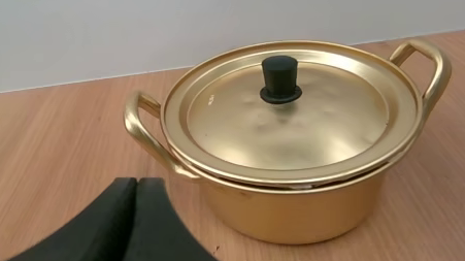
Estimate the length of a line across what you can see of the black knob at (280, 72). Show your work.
Physical span ≈ 3.2 cm
Edge pixels: (280, 55), (280, 103)
Span in pixels = 103 - 55 = 48 px
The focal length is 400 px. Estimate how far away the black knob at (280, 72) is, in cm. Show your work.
Distance = focal length × physical span / span in pixels = 400 × 3.2 / 48 = 26.7 cm
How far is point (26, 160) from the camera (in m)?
0.39
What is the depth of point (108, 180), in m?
0.34
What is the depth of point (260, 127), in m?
0.25
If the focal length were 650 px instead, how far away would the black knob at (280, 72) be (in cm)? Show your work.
Distance = focal length × physical span / span in pixels = 650 × 3.2 / 48 = 43.3 cm
